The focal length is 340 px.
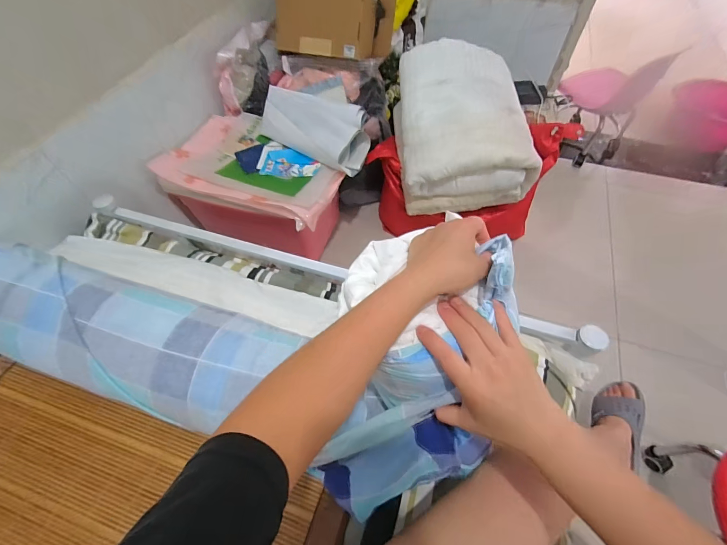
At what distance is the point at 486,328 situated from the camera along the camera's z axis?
1.149 feet

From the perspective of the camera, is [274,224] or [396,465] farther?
[274,224]

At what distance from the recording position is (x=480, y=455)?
450mm

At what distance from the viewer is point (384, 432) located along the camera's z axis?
410mm

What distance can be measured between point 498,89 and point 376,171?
531 millimetres

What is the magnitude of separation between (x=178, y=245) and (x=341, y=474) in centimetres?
68.1

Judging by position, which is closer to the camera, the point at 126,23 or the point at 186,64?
the point at 126,23

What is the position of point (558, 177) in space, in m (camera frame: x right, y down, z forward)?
(1.067, -0.521, 1.839)

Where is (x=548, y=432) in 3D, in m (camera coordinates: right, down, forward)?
(0.170, 0.148, 0.310)

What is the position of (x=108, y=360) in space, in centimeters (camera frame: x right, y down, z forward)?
(-40.7, 14.0, 53.5)

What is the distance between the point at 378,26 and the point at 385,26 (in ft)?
0.085

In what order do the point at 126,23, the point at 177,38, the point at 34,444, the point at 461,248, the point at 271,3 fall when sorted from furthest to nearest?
the point at 271,3
the point at 177,38
the point at 126,23
the point at 34,444
the point at 461,248

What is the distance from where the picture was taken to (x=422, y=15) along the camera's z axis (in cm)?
136.3

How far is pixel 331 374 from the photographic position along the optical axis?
0.940ft

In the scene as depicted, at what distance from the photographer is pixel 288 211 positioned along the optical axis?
3.205 ft

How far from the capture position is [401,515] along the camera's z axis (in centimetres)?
54.3

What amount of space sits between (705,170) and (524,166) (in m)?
1.801

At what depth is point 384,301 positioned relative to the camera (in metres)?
0.322

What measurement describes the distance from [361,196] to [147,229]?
0.819 metres

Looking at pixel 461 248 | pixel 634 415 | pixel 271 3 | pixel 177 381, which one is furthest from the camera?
pixel 271 3

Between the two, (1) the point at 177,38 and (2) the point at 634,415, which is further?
(1) the point at 177,38

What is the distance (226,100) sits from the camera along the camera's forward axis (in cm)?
126.3

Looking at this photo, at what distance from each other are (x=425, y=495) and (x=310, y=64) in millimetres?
1430
